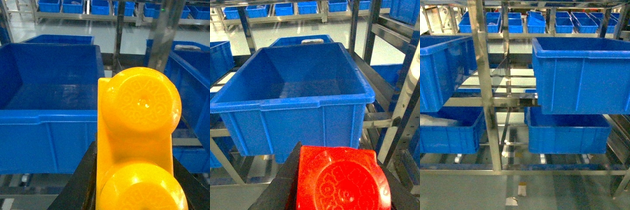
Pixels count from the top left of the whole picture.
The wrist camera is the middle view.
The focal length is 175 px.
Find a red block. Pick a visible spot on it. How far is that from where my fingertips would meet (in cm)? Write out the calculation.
Where the fingertips would meet: at (330, 147), depth ≈ 10.1 cm
Red block: at (339, 177), depth ≈ 6.4 cm
Forward = object depth − fingertip depth = 6.4 − 10.1 = -3.7 cm
Right of the fingertips ≈ 0.0 cm
Down from the fingertips ≈ 0.3 cm
Distance = √(forward² + right² + down²) = √((-3.7)² + 0.0² + 0.3²) = 3.7 cm
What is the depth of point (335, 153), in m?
0.071
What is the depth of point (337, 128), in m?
0.401
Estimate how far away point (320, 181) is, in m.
0.064
